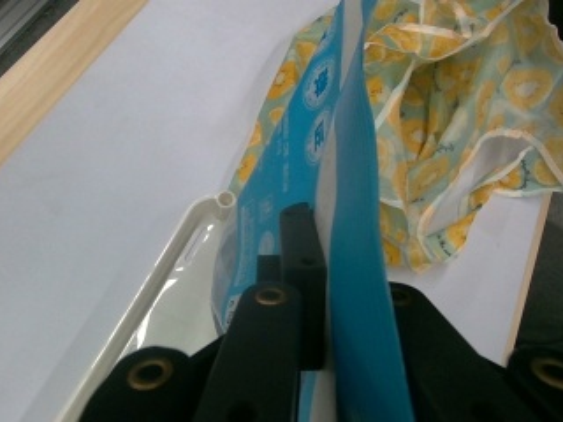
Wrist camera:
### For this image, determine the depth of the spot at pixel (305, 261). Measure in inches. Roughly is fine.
About 3 in.

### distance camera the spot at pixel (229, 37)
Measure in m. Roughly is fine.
About 0.42 m.

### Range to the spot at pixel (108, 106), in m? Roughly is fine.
About 0.37 m.

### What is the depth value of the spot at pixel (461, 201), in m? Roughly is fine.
About 0.41 m.

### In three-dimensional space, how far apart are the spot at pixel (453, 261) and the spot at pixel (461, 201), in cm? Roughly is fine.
About 7 cm.

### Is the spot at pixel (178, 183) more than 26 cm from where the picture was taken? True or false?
True.

